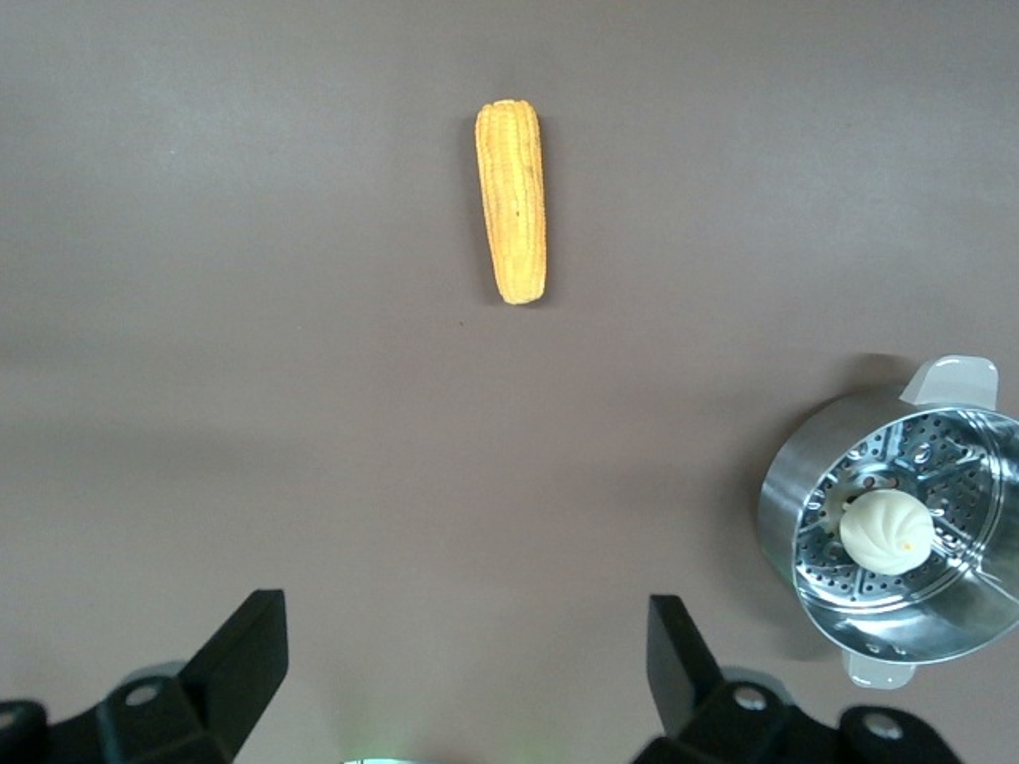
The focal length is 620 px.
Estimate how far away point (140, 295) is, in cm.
53.4
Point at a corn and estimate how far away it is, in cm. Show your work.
Position in the image: (507, 139)
Endpoints: (503, 100), (525, 301)
Apparent span = √((525 − 503)² + (301 − 100)²) = 202 px
Actual span ≈ 15.4 cm
Depth = focal length × actual span / apparent span = 620 × 15.4 / 202 = 47.3 cm
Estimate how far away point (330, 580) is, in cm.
60.4
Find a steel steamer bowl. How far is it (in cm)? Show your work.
Position in the image: (946, 454)
Endpoints: (852, 395), (962, 654)
Apparent span = √((962 − 852)² + (654 − 395)²) = 281 px
Actual span ≈ 25.5 cm
Depth = focal length × actual span / apparent span = 620 × 25.5 / 281 = 56.3 cm
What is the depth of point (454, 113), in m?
0.502
